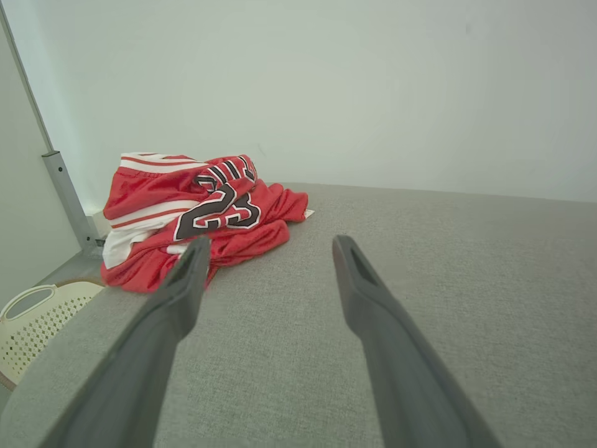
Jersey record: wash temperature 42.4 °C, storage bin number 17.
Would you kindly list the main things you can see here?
There is a crumpled red and white garment with black markings, part of a cream basket, a grey metal post, a pale wall and two gripper fingers.
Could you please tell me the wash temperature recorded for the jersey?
42.4 °C
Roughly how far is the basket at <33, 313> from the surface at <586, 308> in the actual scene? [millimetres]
The distance from the basket at <33, 313> to the surface at <586, 308> is 901mm.
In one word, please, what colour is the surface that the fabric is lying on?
Grey
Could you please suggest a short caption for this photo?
Crumpled sports jersey before a gripper
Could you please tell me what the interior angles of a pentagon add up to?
The interior angles of a simple pentagon add up to 540 degrees.
